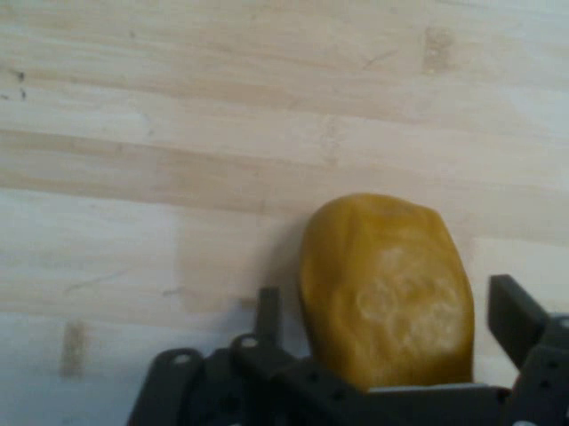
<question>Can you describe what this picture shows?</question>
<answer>A rounded, mustard-yellow object with a shiny, slightly dented surface sits between black gripper fingers above a light wooden surface.</answer>
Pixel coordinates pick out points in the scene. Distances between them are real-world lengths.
<question>How far off is the spot at x=6, y=65 from the spot at x=367, y=288?</question>
<answer>About 17.6 centimeters apart.</answer>
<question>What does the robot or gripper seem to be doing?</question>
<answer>It seems to be grasping, or about to grasp, a yellowish object.</answer>
<question>Distance between the point at pixel x=388, y=288 and the spot at x=520, y=276 please</question>
<answer>Estimated: 9.1 centimeters.</answer>
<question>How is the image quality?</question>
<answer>Slightly soft and grainy, but well lit.</answer>
<question>Which is the closer of the two, the spot at x=367, y=288 or the spot at x=465, y=166?</question>
<answer>The spot at x=367, y=288 is nearer.</answer>
<question>How far away from the viewer does the point at pixel x=388, y=288 sit?</question>
<answer>Close to 17.0 centimeters.</answer>
